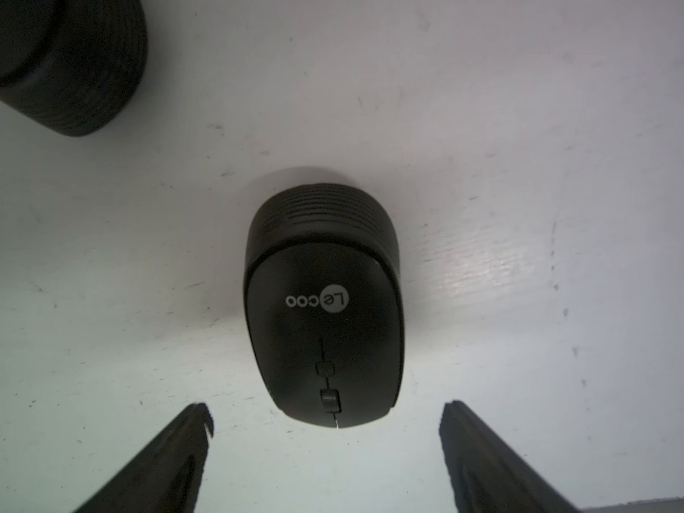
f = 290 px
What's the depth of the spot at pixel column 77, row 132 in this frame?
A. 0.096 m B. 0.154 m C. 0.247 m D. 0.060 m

A

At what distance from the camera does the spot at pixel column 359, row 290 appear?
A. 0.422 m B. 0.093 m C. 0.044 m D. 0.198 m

B

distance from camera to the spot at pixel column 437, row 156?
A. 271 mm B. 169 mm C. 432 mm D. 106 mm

D

